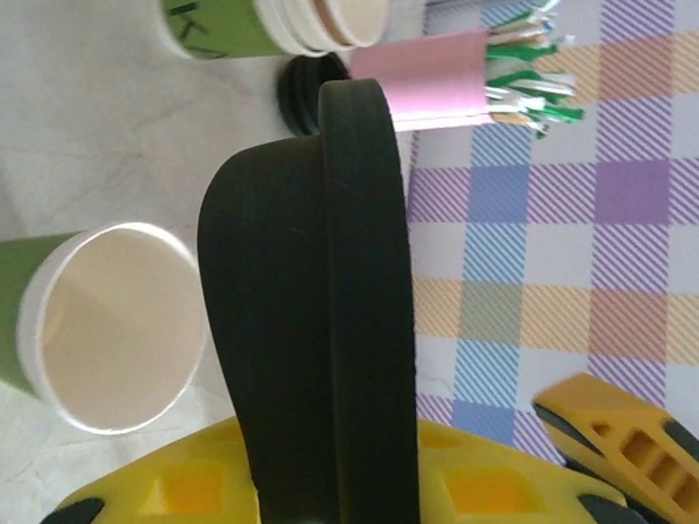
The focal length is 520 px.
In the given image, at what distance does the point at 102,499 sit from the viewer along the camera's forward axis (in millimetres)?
63

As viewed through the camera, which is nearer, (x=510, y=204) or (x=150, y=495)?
(x=150, y=495)

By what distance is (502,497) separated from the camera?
0.214 ft

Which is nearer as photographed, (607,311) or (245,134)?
(245,134)

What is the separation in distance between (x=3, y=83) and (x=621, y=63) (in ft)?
2.48

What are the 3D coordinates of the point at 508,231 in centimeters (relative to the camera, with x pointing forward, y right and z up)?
(76.5, 23.4, 4.6)

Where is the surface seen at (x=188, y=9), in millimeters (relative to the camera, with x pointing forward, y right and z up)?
(320, -102, 161)

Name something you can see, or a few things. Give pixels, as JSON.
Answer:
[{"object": "lid", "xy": [328, 323]}]

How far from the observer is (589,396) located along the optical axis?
178 millimetres

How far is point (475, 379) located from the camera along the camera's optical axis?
29.81 inches

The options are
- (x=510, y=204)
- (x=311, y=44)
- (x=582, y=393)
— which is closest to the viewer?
(x=582, y=393)

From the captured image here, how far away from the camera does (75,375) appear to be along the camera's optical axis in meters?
0.24

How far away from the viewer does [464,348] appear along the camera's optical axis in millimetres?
771

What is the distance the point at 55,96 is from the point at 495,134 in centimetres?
64.7

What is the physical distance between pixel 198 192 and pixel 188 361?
0.593 ft

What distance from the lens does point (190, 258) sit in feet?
0.79

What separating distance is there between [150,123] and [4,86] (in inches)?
3.81

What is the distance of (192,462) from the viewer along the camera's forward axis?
0.07m
